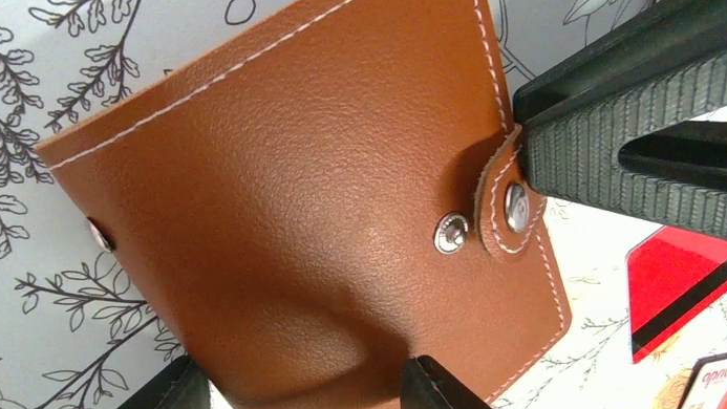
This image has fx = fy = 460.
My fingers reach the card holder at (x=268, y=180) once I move 0.7 cm to the left, 4.6 cm up and 0.3 cm back.
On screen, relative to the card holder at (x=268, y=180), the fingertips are lower.
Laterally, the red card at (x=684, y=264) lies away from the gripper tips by 13.7 cm to the right.
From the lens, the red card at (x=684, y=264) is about 16.2 cm away.
